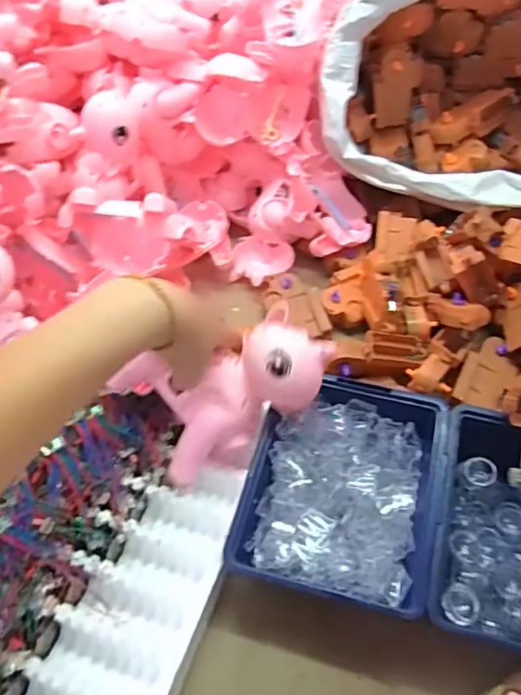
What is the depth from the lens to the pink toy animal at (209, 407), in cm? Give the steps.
Edge pixels: (171, 458), (334, 348)
True size across the line of sight ≈ 15.6 cm
Apparent size = √((334 − 171)² + (458 − 348)²) = 197 px
Focal length ≈ 550 px
Depth = focal length × true size / apparent size = 550 × 15.6 / 197 = 43.6 cm
